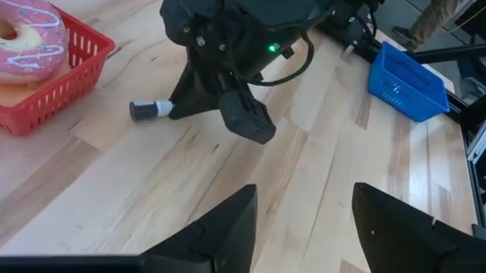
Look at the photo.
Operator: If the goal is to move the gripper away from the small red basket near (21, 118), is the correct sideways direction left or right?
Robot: right
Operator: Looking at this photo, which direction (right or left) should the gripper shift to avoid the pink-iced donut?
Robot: right
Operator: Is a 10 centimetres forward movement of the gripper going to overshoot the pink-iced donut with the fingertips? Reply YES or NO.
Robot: NO
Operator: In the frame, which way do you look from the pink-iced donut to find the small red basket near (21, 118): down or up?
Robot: down
